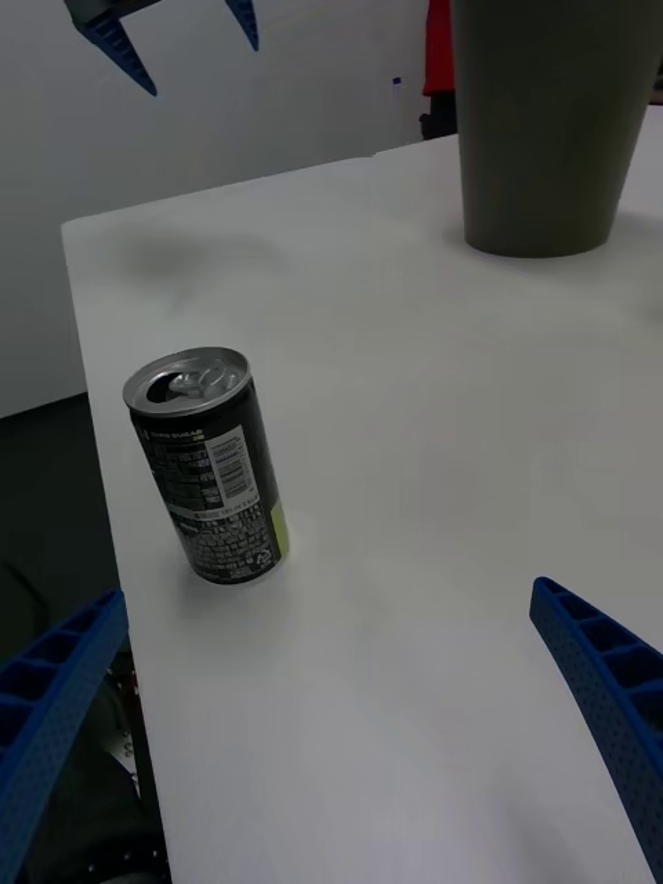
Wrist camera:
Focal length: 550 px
1. Tell me: the can near (209, 463) or the gray bin near (553, 125), which is nearer the camera?
can
2. how long is the can near (209, 463) actually, not in the image
Report lengths in cm. Just the number.
10.9
3. Measure the gray bin near (553, 125) to the can near (209, 463), straight line. Report lengths in cm. Just the number.
46.2
4. Quick one: is the can near (209, 463) under 7.7cm wide?
yep
